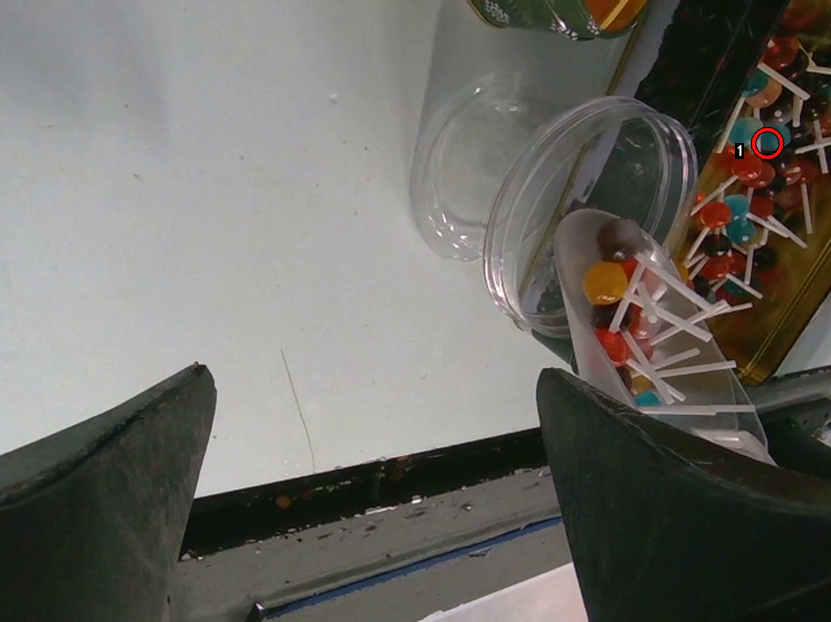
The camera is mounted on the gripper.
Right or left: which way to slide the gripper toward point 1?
right
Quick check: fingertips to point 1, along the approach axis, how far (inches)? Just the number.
6.6
